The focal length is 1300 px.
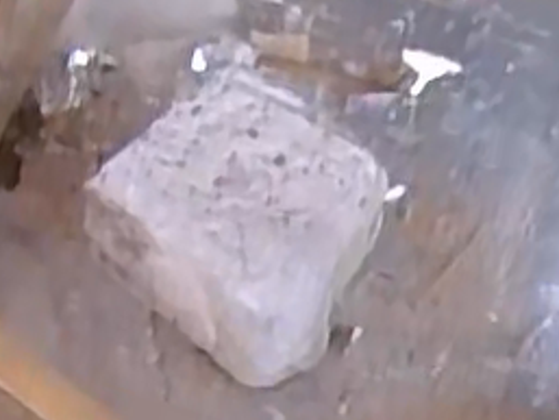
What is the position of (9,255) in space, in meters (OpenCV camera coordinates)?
(-0.147, 0.025, 0.704)

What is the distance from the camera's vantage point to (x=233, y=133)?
655mm

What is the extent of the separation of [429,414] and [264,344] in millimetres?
99

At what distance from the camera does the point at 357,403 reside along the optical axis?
0.66m

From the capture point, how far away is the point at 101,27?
811 mm

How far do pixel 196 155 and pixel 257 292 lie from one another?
82 mm

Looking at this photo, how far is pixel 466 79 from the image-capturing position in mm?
783

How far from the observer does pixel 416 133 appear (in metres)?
0.76

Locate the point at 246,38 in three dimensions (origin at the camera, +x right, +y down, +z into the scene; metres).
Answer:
(-0.020, -0.106, 0.800)

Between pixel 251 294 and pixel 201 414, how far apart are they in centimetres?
7.9

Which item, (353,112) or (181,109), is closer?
(181,109)

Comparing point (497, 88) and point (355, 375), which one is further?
point (497, 88)

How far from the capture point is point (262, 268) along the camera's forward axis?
60.8cm

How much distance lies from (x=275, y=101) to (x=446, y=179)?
0.13 metres

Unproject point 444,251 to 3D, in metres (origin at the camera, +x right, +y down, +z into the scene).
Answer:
(0.090, 0.023, 0.713)

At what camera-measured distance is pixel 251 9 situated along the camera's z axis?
2.664 ft

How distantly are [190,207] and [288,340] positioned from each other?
0.262 ft

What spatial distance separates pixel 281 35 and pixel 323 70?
35 mm

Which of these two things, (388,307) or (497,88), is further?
(497,88)

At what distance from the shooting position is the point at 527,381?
2.189 ft

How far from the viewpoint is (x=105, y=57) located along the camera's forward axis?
781mm
